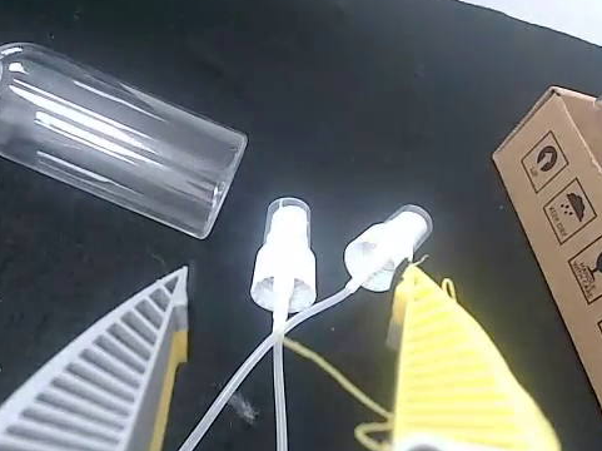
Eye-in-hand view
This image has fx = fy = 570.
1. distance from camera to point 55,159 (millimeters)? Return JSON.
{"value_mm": 204}
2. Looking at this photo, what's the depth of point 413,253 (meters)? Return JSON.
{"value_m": 0.26}
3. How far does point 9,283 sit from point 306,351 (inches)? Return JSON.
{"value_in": 4}
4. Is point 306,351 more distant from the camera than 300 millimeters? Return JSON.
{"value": false}
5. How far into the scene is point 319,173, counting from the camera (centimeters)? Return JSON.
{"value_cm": 28}
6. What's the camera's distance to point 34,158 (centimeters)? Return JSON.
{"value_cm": 21}
